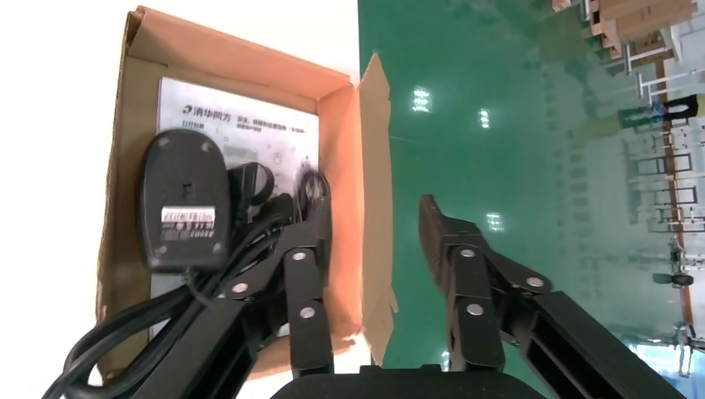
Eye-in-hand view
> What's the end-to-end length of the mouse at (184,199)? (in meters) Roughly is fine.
Around 0.09 m.
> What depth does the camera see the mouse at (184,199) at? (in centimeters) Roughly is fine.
Around 23 cm.
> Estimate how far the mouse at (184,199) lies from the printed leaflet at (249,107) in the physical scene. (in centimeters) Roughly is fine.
Around 11 cm.
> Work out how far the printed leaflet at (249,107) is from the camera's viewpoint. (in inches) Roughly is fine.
Around 12 in.
